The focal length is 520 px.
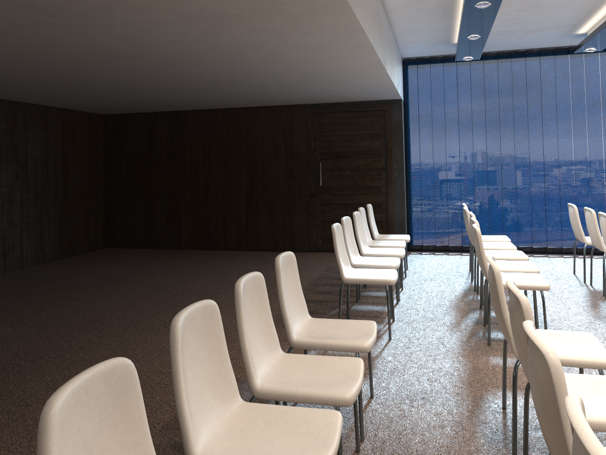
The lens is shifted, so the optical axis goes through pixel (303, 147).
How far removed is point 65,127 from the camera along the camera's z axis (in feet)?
28.3

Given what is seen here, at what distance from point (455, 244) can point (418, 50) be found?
310 centimetres

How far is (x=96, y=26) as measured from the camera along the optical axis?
380 cm

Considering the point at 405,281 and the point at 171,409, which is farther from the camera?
the point at 405,281

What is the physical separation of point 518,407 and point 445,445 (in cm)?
65

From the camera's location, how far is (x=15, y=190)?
756 cm

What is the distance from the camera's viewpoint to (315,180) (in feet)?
28.2

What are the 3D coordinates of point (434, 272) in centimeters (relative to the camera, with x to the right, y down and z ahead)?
(170, 163, 674)

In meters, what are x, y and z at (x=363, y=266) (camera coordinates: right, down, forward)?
(0.57, 1.12, 4.90)

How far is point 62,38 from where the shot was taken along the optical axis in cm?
411

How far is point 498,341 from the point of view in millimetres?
4081

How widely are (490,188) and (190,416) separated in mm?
7178

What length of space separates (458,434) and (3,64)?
16.3 ft

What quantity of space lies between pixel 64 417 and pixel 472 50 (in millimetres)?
6684

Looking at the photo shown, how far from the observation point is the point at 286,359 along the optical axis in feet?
8.26

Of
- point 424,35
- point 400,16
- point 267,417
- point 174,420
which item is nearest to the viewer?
point 267,417

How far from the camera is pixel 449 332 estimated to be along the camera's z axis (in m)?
4.34

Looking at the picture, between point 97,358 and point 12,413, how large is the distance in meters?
0.89

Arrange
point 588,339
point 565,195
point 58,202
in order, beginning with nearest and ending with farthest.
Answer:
point 588,339 → point 565,195 → point 58,202

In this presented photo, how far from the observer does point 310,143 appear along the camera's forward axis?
862 centimetres

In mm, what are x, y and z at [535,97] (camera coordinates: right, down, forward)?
(3586, -767, 7987)

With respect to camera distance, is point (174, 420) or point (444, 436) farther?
point (174, 420)

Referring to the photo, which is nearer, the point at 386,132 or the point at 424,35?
the point at 424,35
